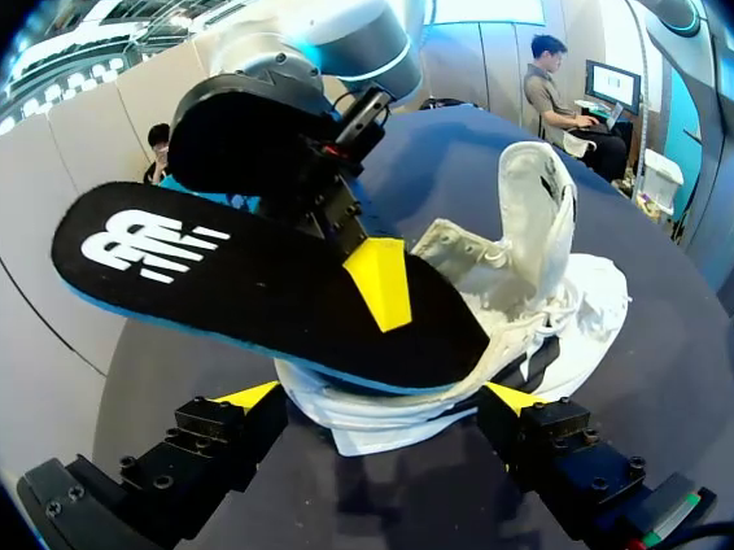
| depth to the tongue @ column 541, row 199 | 12 cm |
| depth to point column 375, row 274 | 11 cm |
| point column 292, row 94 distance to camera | 13 cm |
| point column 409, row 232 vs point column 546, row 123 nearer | point column 409, row 232 |
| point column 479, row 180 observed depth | 41 cm |
